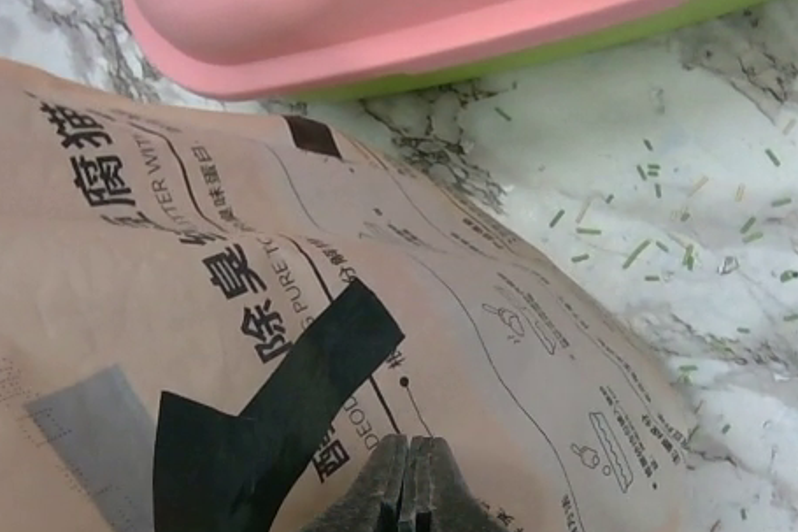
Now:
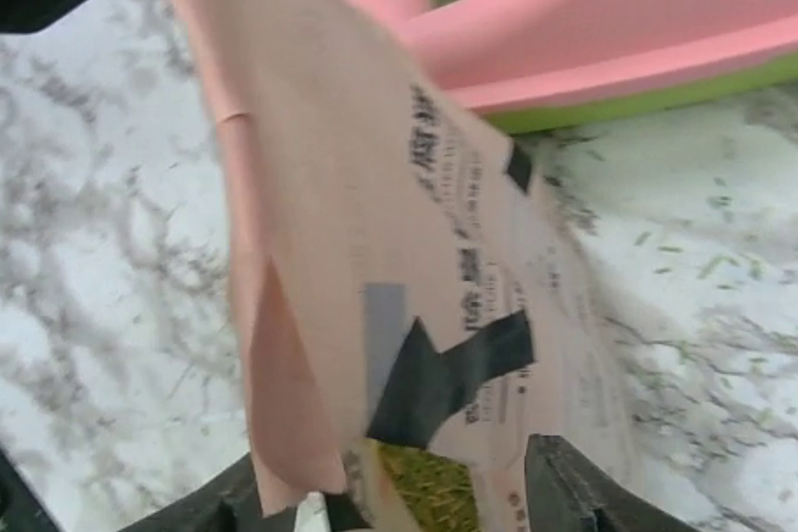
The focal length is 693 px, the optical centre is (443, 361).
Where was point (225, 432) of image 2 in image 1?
hidden
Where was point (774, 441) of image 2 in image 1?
[705, 464]
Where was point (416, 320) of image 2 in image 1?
moved
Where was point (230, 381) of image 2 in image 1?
hidden
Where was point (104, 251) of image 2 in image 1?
out of view
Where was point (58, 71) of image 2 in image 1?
out of view
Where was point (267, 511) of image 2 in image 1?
on the gripper
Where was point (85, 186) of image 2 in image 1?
out of view
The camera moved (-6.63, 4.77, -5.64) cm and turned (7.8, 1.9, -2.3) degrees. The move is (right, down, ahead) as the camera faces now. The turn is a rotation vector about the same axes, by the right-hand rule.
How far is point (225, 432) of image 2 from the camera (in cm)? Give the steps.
Match in image 1: hidden, so can't triangulate
Depth ≈ 44.5 cm
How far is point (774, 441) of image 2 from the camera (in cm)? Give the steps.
Match in image 1: (705, 464)
Lens distortion: small
Corrected for the turn = (705, 464) rotated by (-7.8, -1.9, 2.3) degrees = (680, 571)
Shift in y = 571 − 441 = 130 px
Pixels from centre = 571 − 361 = 210 px
Depth = (focal length × move down − pixels from centre × move ahead) ÷ shift = (693 × 4.77 − 210 × (-5.64)) ÷ 130 = (3305.61 − (-1184.4)) ÷ 130 = 4490.01 ÷ 130 = 34.5 cm
